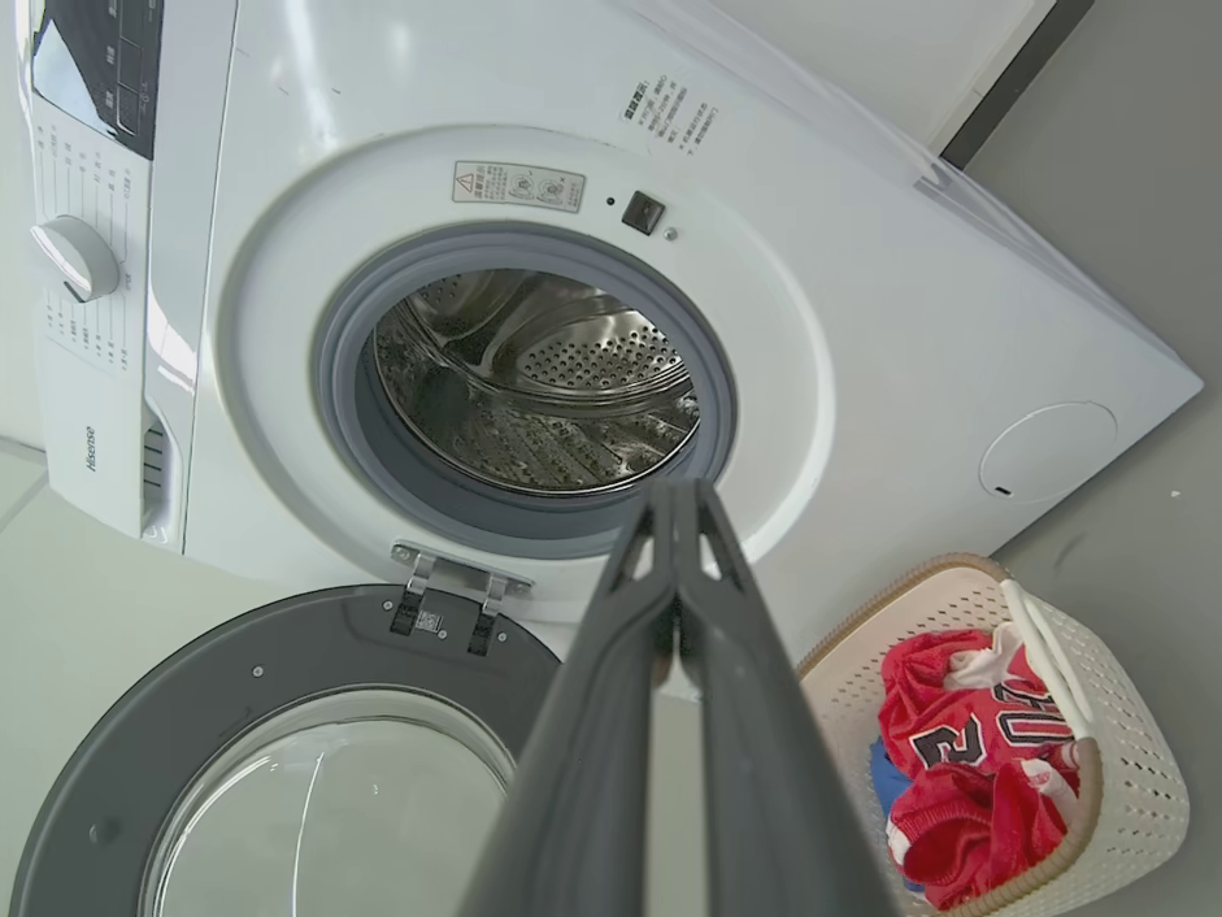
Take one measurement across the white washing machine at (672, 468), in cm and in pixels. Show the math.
Physical size ≈ 93.7 cm
Edges: (49, 463), (1093, 472)
Size in the image = √((1093 − 49)² + (472 − 463)²) = 1044 px
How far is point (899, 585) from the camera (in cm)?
55.5
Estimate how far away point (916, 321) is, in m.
0.46
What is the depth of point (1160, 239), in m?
0.61
